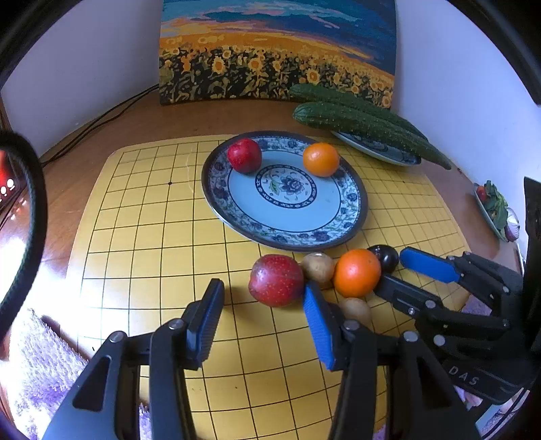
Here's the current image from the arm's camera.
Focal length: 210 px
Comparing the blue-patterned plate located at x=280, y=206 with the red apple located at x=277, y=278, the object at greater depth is the blue-patterned plate.
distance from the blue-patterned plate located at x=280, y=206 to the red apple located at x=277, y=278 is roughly 7.5 cm
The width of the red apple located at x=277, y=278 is 3.0 cm.
